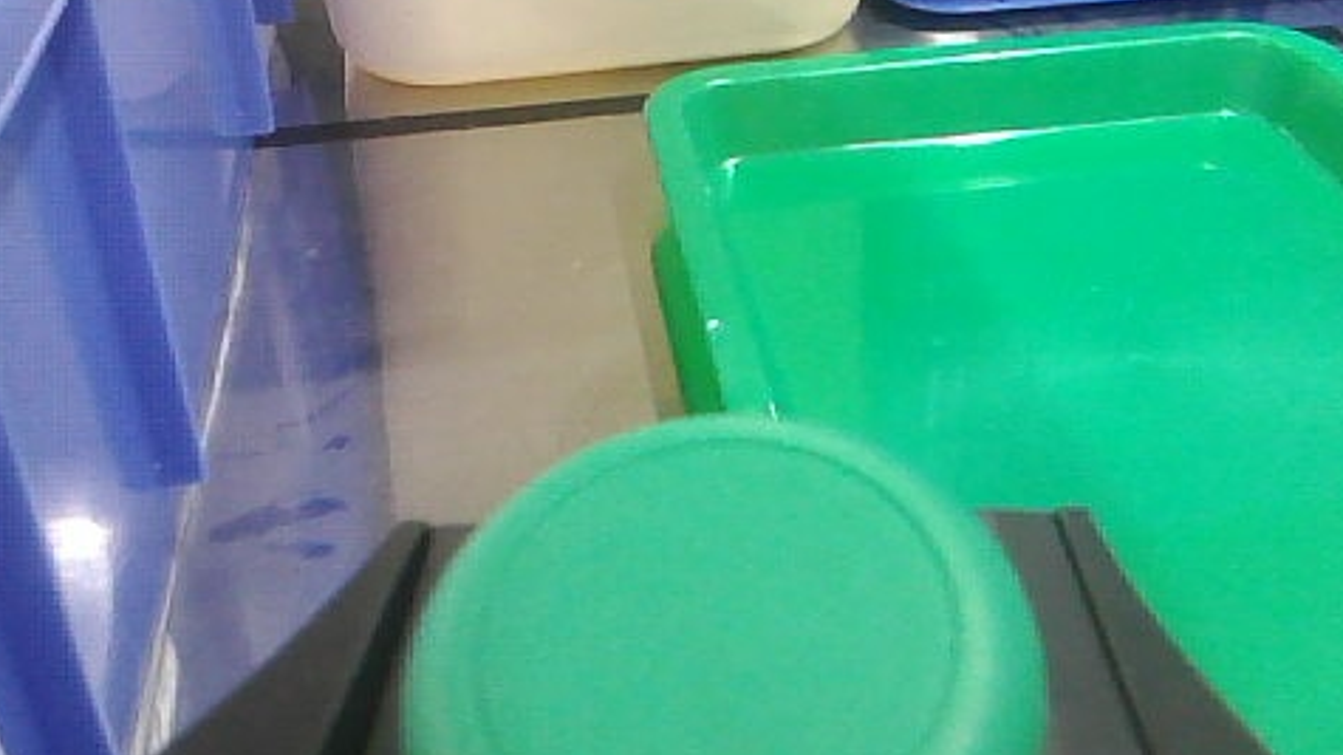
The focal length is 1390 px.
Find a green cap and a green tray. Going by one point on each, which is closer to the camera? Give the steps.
Green cap: at (728, 688), depth ≈ 7.5 cm
Green tray: at (1174, 278), depth ≈ 44.2 cm
Depths: 7.5 < 44.2
Answer: green cap
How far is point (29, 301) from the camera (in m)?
0.26
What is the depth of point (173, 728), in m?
0.31
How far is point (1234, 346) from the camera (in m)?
0.41
